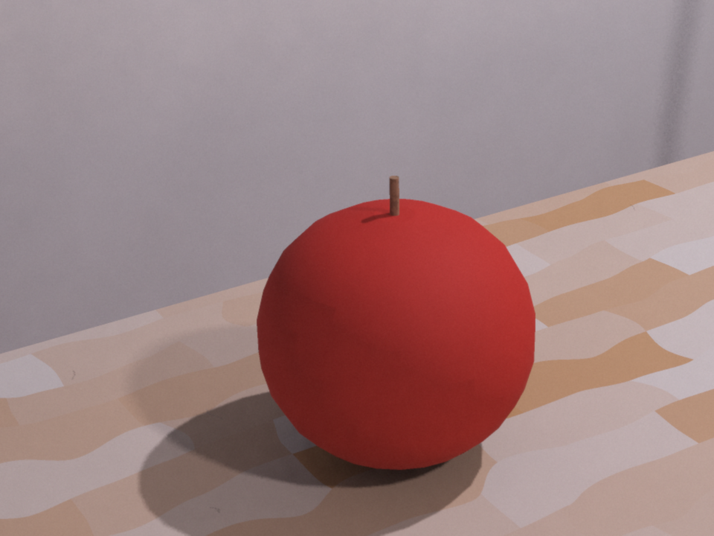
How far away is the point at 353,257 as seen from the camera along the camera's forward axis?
13.22 inches

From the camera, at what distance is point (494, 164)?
73.3 centimetres

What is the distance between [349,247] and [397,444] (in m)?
0.051

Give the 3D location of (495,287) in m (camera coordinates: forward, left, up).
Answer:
(0.338, -0.035, -0.005)

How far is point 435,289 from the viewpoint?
330mm

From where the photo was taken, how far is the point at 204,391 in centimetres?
40.6

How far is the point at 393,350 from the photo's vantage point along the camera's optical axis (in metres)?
0.326

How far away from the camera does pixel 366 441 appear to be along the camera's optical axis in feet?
1.110

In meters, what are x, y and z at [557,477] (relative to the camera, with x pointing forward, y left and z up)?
(0.360, -0.053, -0.056)

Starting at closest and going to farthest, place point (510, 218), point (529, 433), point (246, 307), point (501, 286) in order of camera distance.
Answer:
1. point (501, 286)
2. point (529, 433)
3. point (246, 307)
4. point (510, 218)

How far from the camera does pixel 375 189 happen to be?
69.5cm

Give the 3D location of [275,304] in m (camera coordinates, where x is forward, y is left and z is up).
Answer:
(0.346, 0.021, -0.009)

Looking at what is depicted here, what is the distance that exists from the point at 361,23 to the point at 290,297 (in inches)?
13.32

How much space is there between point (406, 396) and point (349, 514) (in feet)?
0.130

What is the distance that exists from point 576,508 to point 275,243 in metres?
0.347

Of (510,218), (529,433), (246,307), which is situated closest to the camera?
(529,433)

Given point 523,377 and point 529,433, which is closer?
point 523,377

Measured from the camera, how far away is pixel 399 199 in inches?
14.27

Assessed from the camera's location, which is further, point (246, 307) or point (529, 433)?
point (246, 307)

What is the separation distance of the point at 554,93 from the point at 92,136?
0.877 ft

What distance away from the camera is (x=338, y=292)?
0.332 metres

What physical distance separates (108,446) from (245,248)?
0.291 meters

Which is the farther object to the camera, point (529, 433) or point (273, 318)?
point (529, 433)
